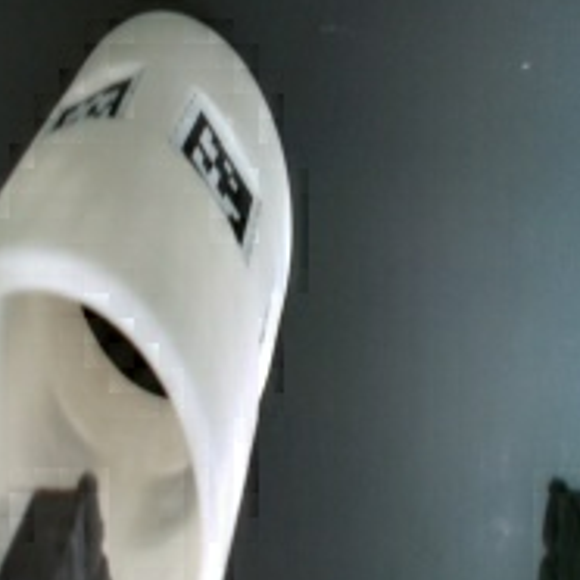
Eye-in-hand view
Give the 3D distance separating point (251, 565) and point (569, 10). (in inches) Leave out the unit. 6.8
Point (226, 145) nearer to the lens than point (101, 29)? Yes
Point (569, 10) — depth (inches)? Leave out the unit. 6.8
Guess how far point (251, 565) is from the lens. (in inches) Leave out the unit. 8.5
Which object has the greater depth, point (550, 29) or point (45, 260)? point (550, 29)
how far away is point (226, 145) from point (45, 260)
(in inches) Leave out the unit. 2.3
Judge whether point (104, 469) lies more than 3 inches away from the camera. Yes
